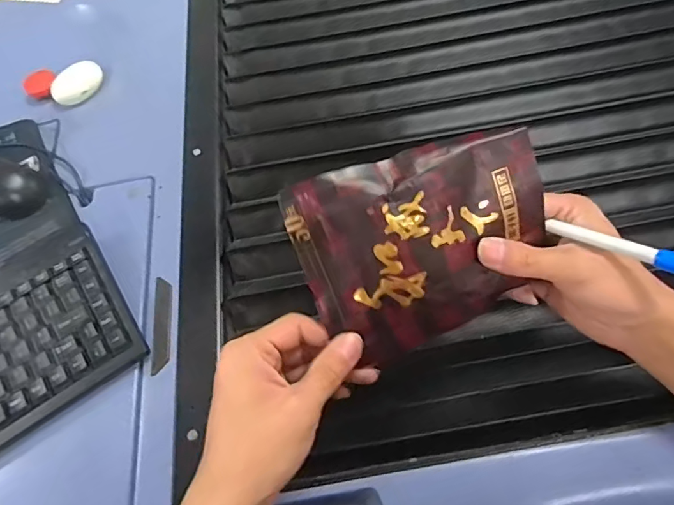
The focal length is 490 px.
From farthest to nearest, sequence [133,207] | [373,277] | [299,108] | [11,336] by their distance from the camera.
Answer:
[299,108] → [133,207] → [11,336] → [373,277]

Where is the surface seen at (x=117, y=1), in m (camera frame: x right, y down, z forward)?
(-0.284, -0.328, 0.649)

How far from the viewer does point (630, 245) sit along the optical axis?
0.920 feet

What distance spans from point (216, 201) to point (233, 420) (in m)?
0.26

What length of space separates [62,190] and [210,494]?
1.242ft

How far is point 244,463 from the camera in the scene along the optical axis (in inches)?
10.61

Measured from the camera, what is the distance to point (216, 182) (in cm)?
50.1

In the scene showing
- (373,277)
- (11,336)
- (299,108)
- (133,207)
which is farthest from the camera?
(299,108)

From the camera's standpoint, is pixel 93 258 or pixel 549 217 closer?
pixel 549 217

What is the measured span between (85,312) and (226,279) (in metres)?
0.12

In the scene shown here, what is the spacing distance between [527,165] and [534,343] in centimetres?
17.0

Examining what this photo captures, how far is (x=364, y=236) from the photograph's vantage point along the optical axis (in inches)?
11.48

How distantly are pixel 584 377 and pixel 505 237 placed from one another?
0.16 meters

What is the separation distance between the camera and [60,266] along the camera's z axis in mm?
445

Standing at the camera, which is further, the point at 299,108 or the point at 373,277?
the point at 299,108

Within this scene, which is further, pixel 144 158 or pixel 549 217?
pixel 144 158

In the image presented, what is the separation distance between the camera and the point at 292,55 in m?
0.58

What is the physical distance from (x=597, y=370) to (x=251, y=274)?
306 mm

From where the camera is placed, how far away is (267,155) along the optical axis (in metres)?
0.52

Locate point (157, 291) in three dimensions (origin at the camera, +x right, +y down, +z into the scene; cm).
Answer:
(-15.9, 3.4, 44.9)

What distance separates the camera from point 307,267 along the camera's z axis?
298 millimetres

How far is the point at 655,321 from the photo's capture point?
28.9 cm

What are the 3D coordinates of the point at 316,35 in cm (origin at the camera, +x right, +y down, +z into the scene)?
(-2.4, -26.3, 58.7)
